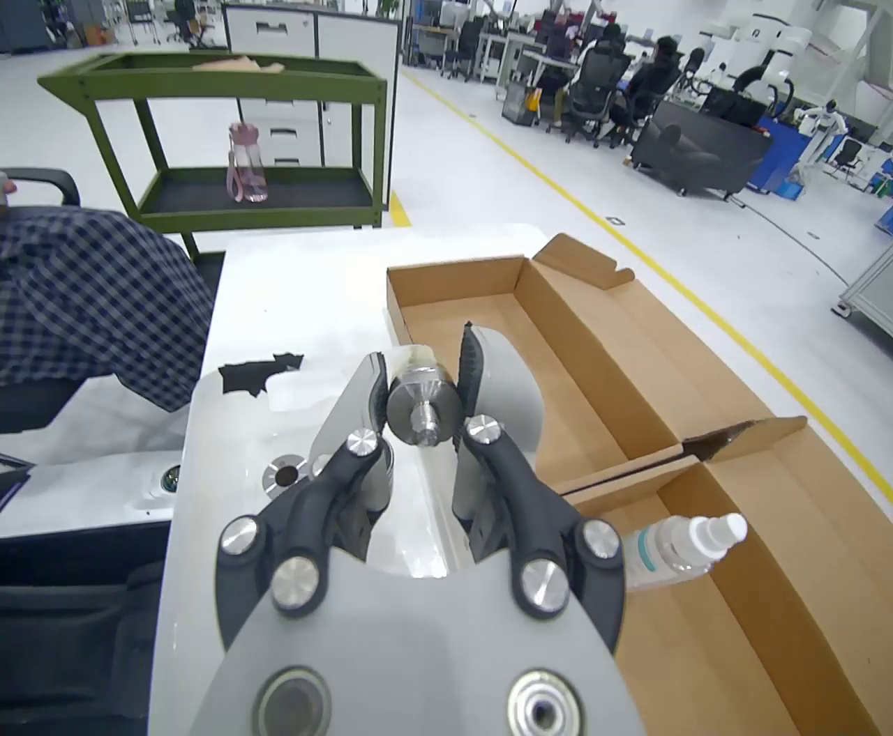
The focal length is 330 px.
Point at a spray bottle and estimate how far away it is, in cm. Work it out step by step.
Pixel: (680, 548)
Edges: (676, 516), (692, 578)
Span in pixels = √((692 - 676)² + (578 - 516)²) = 64 px
True span ≈ 4.1 cm
Depth = focal length × true span / span in pixels = 330 × 4.1 / 64 = 21.1 cm
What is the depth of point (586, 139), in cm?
398.3
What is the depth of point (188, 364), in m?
0.605
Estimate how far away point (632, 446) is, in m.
0.354
